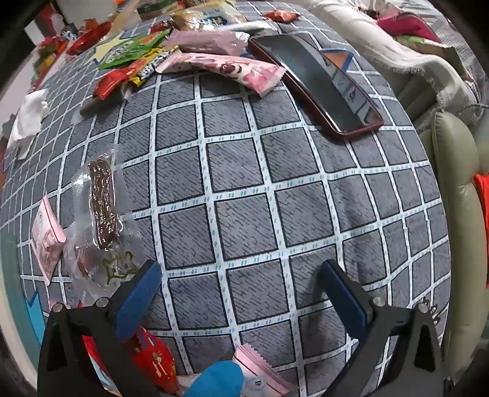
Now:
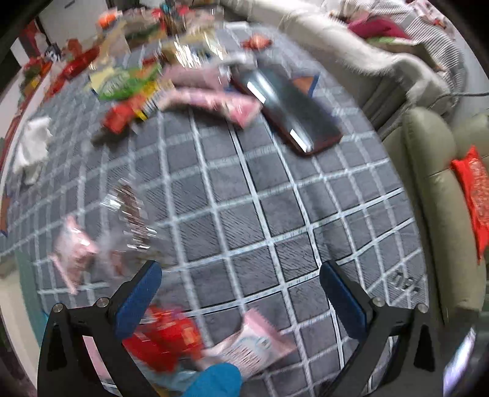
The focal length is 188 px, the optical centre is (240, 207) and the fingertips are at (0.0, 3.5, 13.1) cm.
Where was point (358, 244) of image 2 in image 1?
[393, 265]
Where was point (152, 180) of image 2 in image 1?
[136, 157]
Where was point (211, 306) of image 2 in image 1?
[194, 329]
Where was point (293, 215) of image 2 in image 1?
[319, 218]
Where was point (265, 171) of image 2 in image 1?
[285, 154]
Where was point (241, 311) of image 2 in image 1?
[234, 341]
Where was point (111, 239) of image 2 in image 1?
[81, 228]
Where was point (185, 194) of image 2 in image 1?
[175, 176]
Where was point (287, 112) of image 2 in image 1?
[317, 86]
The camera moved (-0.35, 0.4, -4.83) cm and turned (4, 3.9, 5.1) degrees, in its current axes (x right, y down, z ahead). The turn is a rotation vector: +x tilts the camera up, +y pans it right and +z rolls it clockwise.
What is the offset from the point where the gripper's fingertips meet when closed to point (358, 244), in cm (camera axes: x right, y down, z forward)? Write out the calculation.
In image 1: (393, 265)
Lens distortion: too large to triangulate
Depth by eye ≈ 15.7 cm
Right of the camera ≈ 11.6 cm
Down from the camera ≈ 3.7 cm
Offset = (right, down, depth) − fingertips = (11.6, 3.7, 15.7) − (0.0, 3.5, 13.1) = (11.6, 0.2, 2.6) cm
Would closing now pinch that exact spot? no
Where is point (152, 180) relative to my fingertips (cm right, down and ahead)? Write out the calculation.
In image 1: (136, 157)
Lens distortion: too large to triangulate
Depth by eye ≈ 16.8 cm
Right of the camera ≈ -8.7 cm
Down from the camera ≈ -2.5 cm
Offset = (right, down, depth) − fingertips = (-8.7, -2.5, 16.8) − (0.0, 3.5, 13.1) = (-8.7, -6.0, 3.7) cm
Would closing now pinch that exact spot? no
